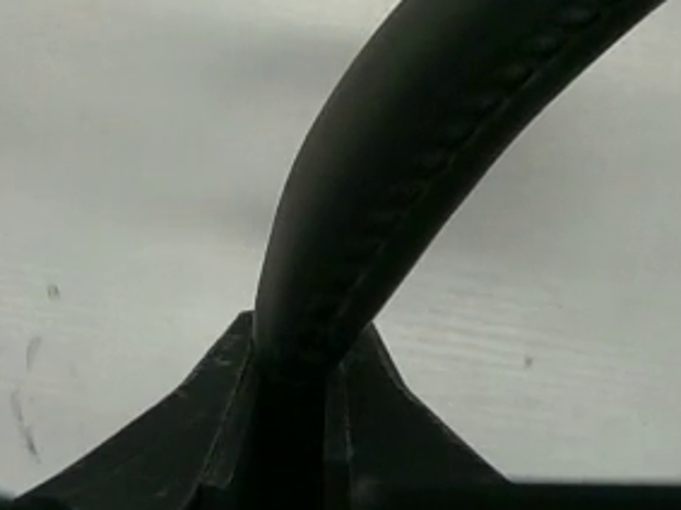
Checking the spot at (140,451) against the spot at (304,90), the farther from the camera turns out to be the spot at (304,90).
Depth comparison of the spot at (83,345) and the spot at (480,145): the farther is the spot at (83,345).
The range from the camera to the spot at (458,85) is 9.8 cm.
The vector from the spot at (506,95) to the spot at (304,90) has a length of 23.0 cm.
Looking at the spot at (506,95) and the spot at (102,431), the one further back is the spot at (102,431).
